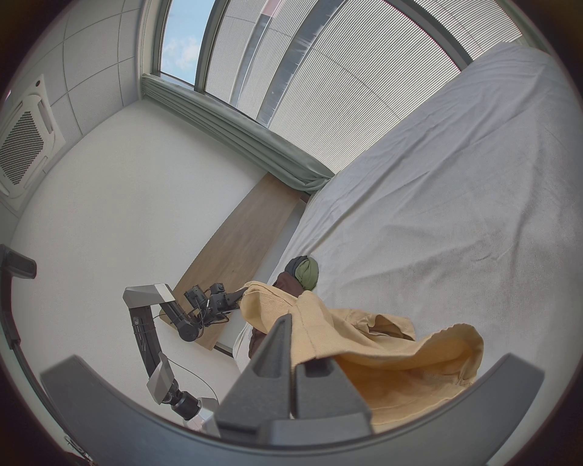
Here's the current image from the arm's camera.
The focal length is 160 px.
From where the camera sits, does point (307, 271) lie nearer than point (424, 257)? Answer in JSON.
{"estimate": false}
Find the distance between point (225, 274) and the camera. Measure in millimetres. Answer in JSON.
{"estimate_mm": 968}
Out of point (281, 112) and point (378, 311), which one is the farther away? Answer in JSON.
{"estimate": "point (281, 112)"}
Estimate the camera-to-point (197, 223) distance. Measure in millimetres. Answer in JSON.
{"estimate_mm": 1045}
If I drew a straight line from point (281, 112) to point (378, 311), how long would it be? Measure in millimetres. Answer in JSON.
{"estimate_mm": 1399}
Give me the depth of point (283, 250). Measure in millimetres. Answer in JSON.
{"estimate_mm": 1224}
